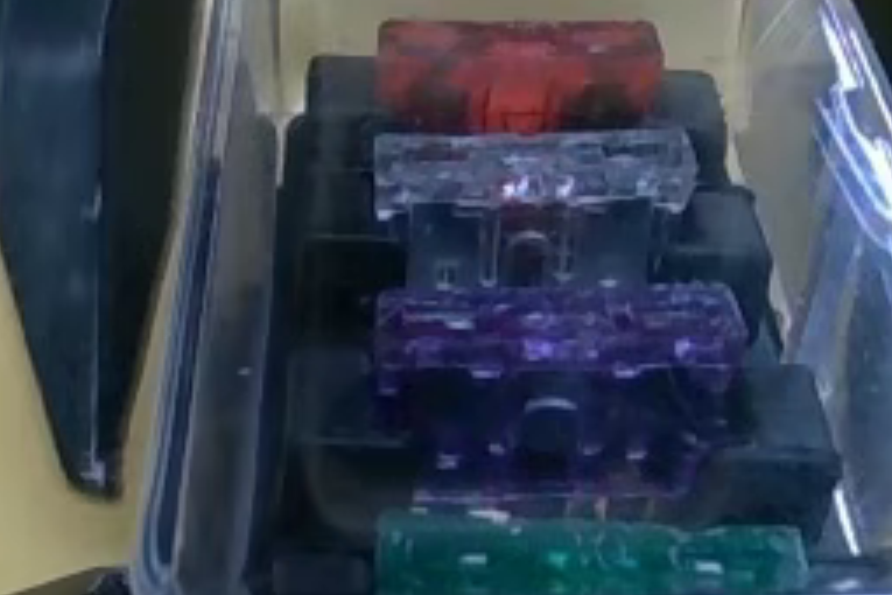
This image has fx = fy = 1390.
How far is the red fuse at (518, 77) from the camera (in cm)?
9.4
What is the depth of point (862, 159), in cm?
8.0
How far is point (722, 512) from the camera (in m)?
0.066
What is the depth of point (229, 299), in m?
0.074
